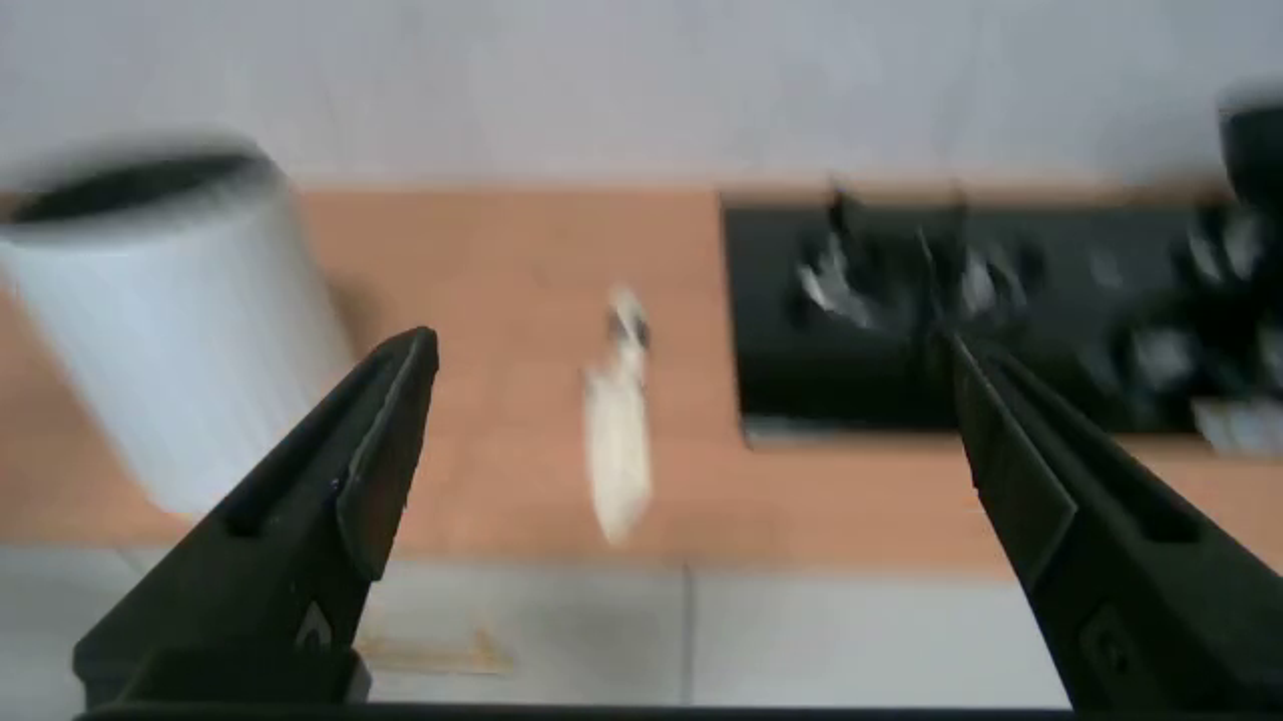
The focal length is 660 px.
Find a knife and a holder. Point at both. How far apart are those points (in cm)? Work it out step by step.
Knife: at (616, 433), depth ≈ 48.3 cm
Holder: at (173, 319), depth ≈ 34.6 cm
Difference across the image ≈ 24.3 cm
Depth difference = 48.3 - 34.6 = 13.7 cm
Total distance = √(difference across the image² + depth difference²) = √(24.3² + 13.7²) = 27.9 cm
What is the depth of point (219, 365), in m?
0.372
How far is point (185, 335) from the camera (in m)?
0.353
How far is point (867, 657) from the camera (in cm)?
51.1
